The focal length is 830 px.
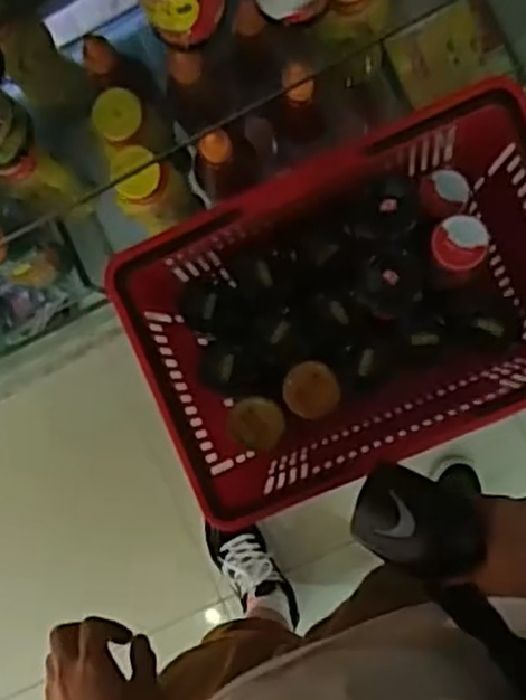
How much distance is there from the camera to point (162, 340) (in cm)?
96.9

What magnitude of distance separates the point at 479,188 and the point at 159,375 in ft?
1.474

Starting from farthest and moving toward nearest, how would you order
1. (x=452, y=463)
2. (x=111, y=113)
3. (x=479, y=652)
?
1. (x=452, y=463)
2. (x=111, y=113)
3. (x=479, y=652)

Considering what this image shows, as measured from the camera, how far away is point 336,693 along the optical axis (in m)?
0.426

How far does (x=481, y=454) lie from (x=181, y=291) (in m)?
0.731

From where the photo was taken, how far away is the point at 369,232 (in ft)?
2.863

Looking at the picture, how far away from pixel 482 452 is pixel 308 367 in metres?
0.656

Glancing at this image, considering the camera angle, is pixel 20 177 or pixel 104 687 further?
pixel 20 177

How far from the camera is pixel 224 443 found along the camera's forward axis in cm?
97.7

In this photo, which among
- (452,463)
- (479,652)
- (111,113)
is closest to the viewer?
(479,652)

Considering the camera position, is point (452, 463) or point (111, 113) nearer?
point (111, 113)

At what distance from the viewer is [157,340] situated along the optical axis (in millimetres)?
966

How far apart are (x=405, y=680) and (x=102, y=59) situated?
73.5 cm

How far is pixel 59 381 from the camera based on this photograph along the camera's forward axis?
5.331ft

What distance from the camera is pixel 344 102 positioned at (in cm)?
126.2

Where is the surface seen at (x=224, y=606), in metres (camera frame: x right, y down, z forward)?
(-0.072, 0.480, 1.514)

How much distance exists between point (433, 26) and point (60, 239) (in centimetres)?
59.1

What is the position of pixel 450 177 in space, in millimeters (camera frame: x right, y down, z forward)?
(209, -191, 965)

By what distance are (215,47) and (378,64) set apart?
274mm

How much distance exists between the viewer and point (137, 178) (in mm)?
877

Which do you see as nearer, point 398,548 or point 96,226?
point 398,548

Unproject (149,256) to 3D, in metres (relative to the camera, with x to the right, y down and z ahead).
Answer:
(-0.127, -0.102, 0.938)

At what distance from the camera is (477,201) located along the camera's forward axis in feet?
3.452
